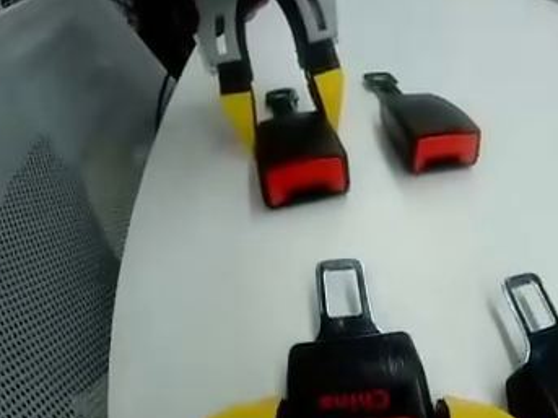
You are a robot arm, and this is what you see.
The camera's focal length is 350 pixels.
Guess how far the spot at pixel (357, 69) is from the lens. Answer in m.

0.336 m

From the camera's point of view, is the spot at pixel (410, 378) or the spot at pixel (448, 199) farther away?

The spot at pixel (448, 199)

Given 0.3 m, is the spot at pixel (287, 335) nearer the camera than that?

Yes

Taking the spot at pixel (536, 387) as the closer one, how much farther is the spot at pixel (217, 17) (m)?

0.115 m

